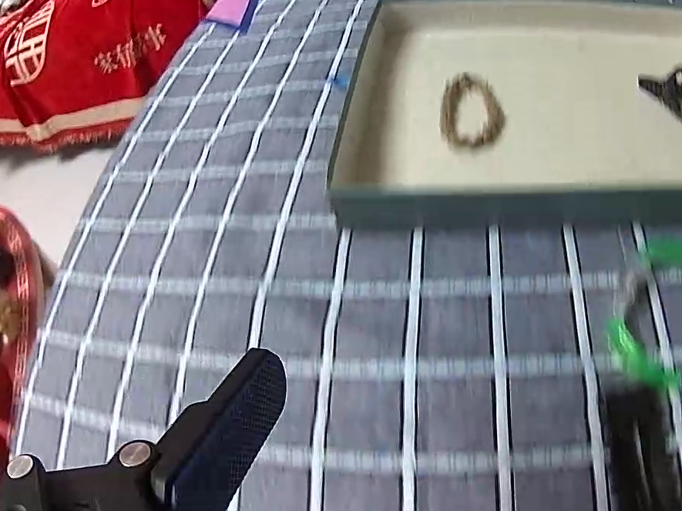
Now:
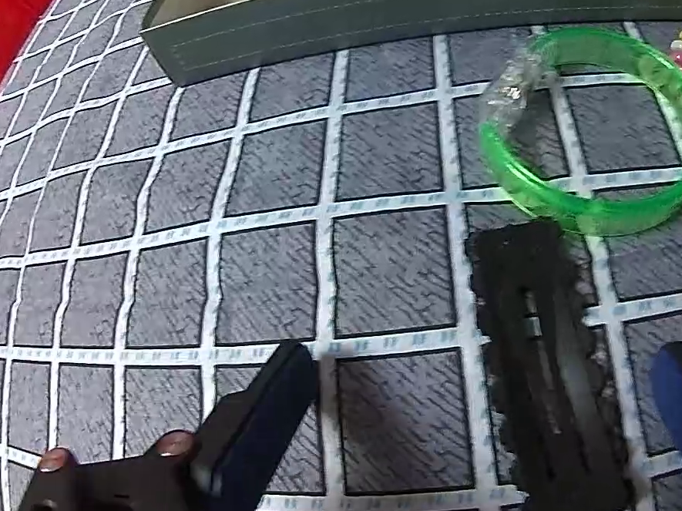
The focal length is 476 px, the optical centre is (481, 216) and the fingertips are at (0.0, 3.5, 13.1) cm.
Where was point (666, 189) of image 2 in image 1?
out of view
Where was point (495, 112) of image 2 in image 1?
[618, 311]
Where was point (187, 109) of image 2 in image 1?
[358, 254]
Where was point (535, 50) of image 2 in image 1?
[640, 259]
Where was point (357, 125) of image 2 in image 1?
[514, 297]
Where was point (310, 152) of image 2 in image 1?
[481, 315]
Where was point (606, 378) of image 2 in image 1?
[678, 478]
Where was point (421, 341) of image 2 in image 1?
[568, 456]
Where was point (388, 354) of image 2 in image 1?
[546, 465]
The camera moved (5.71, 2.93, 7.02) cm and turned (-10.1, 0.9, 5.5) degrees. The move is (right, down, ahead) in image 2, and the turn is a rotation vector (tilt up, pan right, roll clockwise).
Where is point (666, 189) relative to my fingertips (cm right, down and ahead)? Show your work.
Same point in image 1: out of view, so can't triangulate
Depth by eye ≈ 13.2 cm
Right of the camera ≈ 5.4 cm
Down from the camera ≈ -0.8 cm
Offset = (right, down, depth) - fingertips = (5.4, -0.8, 13.2) - (0.0, 3.5, 13.1) = (5.4, -4.3, 0.1) cm
Would closing now pinch that exact spot? no
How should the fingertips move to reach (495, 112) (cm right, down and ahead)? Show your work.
Same point in image 1: (618, 311)
Lens distortion: small
Without the rotation = (618, 311) rotated by (10.1, -0.9, -5.5) degrees = (612, 213)
Disparity in x = 612 - 495 = 117 px
Pixels from centre = 612 - 481 = 131 px
Depth = (focal length · move right - pixels from centre · move ahead) / disparity = (476 · 5.71 - 131 · 7.02) / 117 = (2717.96 - 919.62) / 117 = 1798.34 / 117 = 15.4 cm
Right of the camera = (x - centre x) · depth / focal length = (495 - 481) · 15.4 / 476 = 0.5 cm
Down from the camera = (y - centre y) · depth / focal length = (112 - 216) · 15.4 / 476 = -3.4 cm
Offset = (right, down, depth) - fingertips = (0.5, -3.4, 15.4) - (0.0, 3.5, 13.1) = (0.5, -6.9, 2.3) cm
Would closing now pinch that exact spot? no
